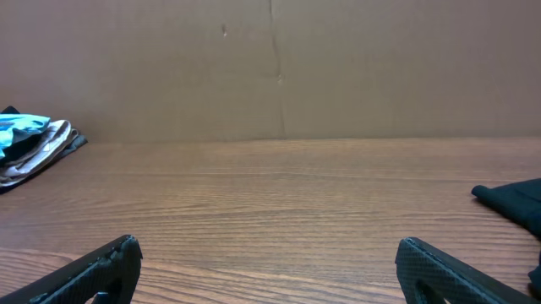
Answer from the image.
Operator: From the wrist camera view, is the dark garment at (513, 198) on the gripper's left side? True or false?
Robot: False.
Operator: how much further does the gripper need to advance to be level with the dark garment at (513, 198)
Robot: 22.6 cm.
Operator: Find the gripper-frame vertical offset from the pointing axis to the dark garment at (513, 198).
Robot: Down 13.2 cm.
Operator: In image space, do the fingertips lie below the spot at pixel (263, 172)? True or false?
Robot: True.
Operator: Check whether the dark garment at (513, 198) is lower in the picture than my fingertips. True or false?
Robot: False.
